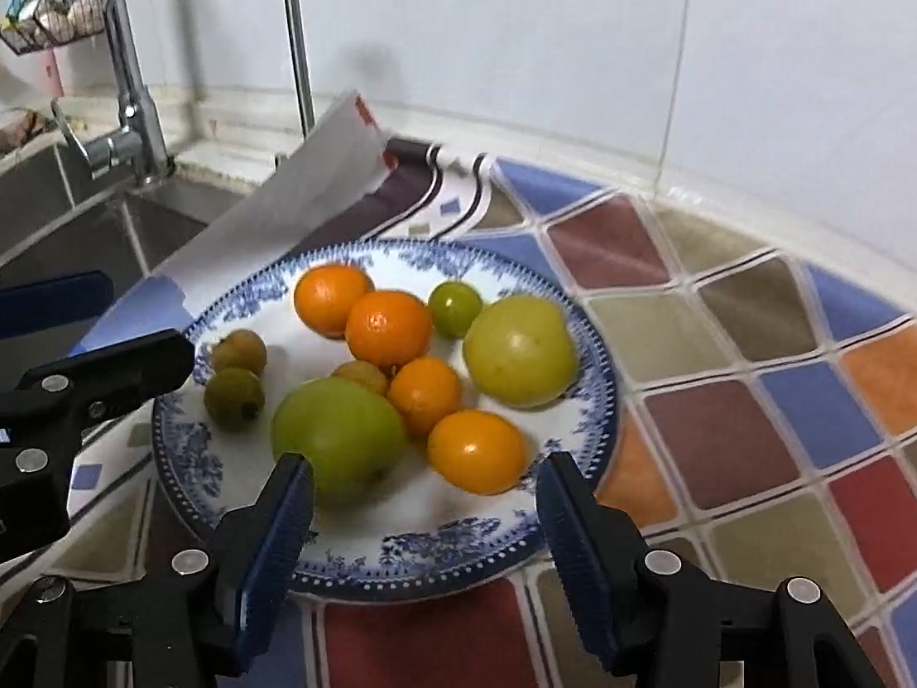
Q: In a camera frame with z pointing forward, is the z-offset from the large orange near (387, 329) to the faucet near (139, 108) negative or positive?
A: positive
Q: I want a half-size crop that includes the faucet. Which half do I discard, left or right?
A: right
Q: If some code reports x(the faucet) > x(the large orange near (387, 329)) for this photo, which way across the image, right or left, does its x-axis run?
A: left
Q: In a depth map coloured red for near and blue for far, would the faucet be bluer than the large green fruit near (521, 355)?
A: yes
